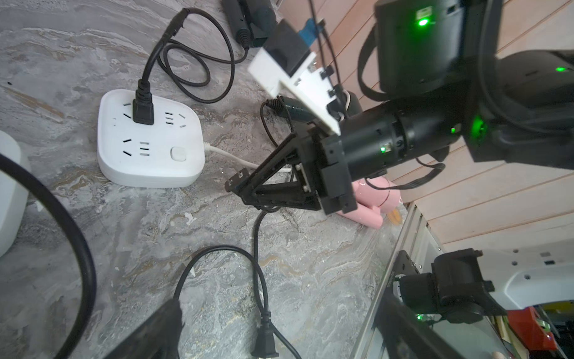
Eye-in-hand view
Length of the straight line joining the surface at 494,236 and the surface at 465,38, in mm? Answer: 644 mm.
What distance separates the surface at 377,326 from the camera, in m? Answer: 0.333 m.
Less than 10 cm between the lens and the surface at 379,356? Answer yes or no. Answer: No.
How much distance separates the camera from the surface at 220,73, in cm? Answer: 36.0 cm.
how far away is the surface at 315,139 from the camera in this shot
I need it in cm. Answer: 17.8 cm.
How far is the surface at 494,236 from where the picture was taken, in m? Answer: 0.559 m.
